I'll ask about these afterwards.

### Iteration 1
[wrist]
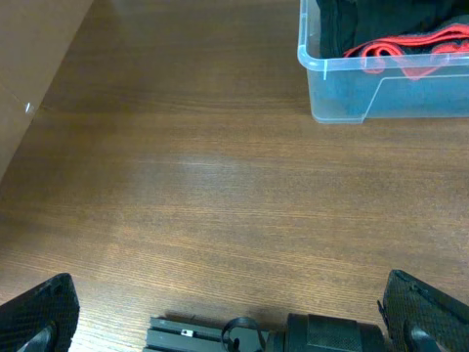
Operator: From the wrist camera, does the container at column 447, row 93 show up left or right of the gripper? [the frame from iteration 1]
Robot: right

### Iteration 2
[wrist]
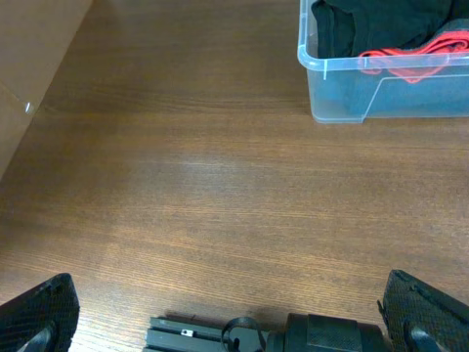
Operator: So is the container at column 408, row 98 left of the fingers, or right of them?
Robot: right
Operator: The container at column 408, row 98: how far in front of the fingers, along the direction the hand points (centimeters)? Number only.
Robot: 33.9
